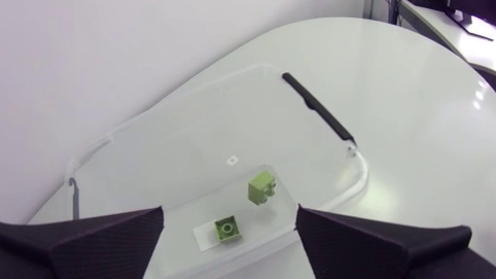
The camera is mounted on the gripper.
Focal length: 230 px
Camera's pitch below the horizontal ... 52°
